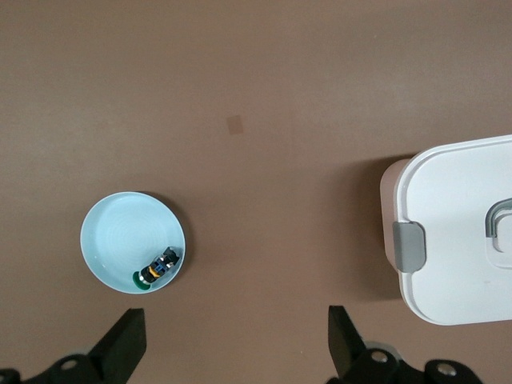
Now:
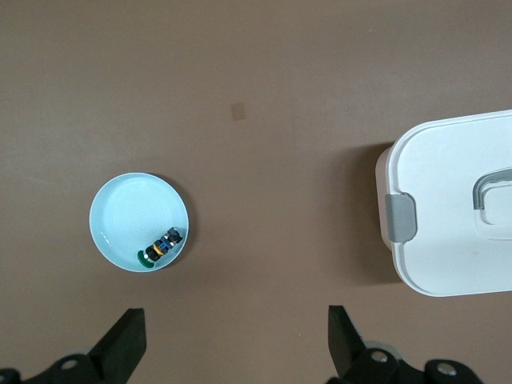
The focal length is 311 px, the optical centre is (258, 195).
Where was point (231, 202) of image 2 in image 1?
[229, 220]
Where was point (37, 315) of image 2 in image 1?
[30, 338]
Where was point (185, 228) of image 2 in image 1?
[181, 248]
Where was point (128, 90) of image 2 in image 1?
[116, 103]
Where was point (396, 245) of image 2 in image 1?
[404, 274]
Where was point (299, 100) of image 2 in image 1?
[299, 112]
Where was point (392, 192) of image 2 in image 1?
[400, 220]
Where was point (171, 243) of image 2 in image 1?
[167, 265]
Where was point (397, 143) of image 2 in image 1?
[406, 168]
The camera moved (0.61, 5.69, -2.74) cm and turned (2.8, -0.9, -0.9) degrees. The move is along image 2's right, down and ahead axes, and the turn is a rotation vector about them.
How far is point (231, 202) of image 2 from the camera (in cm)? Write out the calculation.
In image 1: (229, 220)
Lens distortion: small
Corrected for the turn = (229, 220) rotated by (-2.8, 0.9, 0.9) degrees = (233, 235)
Parallax in y = 235 − 202 = 33 px
Pixels from centre = 235 − 195 = 40 px
Depth = (focal length × move down − pixels from centre × move ahead) ÷ parallax = (311 × 5.69 − 40 × (-2.74)) ÷ 33 = (1769.59 − (-109.6)) ÷ 33 = 1879.19 ÷ 33 = 56.9 cm
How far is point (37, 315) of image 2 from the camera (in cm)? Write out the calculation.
In image 1: (30, 338)
Lens distortion: small
Corrected for the turn = (30, 338) rotated by (-2.8, 0.9, 0.9) degrees = (30, 351)
Parallax in y = 351 − 315 = 36 px
Pixels from centre = 351 − 195 = 156 px
Depth = (focal length × move down − pixels from centre × move ahead) ÷ parallax = (311 × 5.69 − 156 × (-2.74)) ÷ 36 = (1769.59 − (-427.44)) ÷ 36 = 2197.03 ÷ 36 = 61.0 cm
